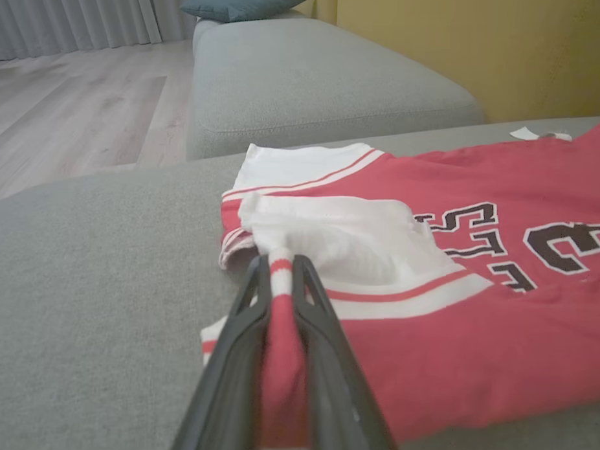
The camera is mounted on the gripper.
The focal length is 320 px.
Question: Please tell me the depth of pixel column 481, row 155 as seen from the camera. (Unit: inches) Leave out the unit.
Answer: 12.2

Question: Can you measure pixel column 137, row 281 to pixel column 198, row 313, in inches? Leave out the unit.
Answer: 2.2

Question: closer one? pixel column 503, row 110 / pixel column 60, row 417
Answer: pixel column 60, row 417

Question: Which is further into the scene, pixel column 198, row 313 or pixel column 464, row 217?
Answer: pixel column 464, row 217

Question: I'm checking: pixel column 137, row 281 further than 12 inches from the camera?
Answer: no

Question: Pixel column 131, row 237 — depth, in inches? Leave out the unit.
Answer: 9.7

